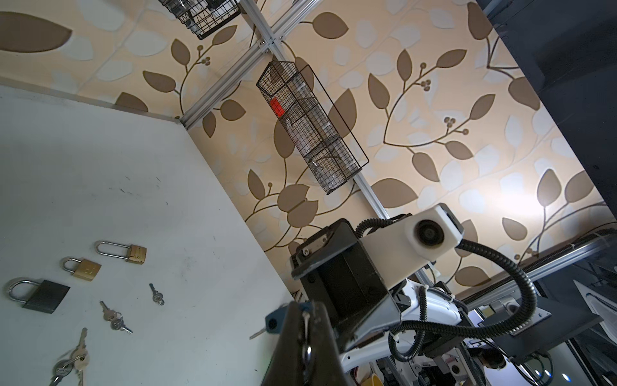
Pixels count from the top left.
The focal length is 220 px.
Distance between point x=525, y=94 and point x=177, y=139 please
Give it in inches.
41.2 inches.

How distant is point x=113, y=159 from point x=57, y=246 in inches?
8.3 inches.

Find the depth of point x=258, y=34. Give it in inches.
26.8 inches.

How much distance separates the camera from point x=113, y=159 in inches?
18.2 inches.

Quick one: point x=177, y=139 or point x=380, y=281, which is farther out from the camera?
Point x=177, y=139.

